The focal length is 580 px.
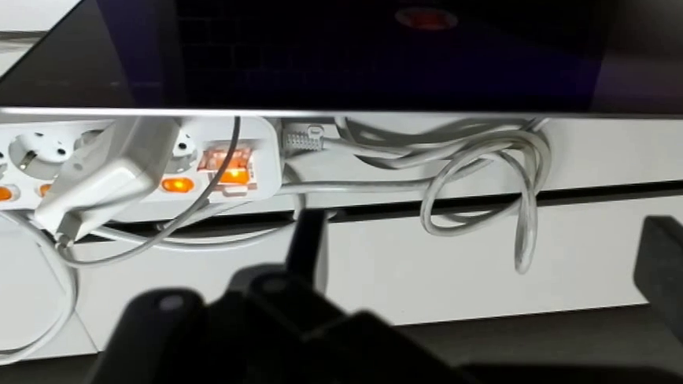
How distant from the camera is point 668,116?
0.188 m

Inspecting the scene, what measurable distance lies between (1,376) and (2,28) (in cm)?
39.8

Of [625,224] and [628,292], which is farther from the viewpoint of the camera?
[628,292]

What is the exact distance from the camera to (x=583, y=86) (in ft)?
0.660

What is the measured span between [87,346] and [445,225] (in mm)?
380

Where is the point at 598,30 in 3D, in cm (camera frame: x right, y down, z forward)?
(11.5, -7.2, 24.8)

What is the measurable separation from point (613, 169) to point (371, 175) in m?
0.209

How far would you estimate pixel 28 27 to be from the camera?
0.385m

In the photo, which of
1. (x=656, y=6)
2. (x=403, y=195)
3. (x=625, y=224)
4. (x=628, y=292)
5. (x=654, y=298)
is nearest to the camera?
(x=654, y=298)

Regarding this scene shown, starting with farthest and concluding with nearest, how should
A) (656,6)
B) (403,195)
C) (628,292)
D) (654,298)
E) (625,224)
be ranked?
(628,292), (625,224), (403,195), (656,6), (654,298)

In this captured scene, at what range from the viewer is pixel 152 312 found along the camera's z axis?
0.351 ft

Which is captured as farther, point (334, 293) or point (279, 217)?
point (334, 293)

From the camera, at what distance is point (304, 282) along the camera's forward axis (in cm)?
11.9

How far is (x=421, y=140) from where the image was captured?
440 mm

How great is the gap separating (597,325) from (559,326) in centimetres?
4.1

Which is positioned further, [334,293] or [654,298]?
[334,293]

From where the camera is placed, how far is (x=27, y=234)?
479 millimetres

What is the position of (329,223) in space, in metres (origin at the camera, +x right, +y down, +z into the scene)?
(-0.010, 0.027, 0.501)

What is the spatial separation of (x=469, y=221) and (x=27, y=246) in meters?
0.376

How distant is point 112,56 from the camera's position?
8.18 inches

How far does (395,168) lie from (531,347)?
28.2 centimetres

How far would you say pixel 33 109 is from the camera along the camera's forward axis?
17.8cm

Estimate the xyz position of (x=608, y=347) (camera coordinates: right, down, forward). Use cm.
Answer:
(27.7, 16.1, 58.9)
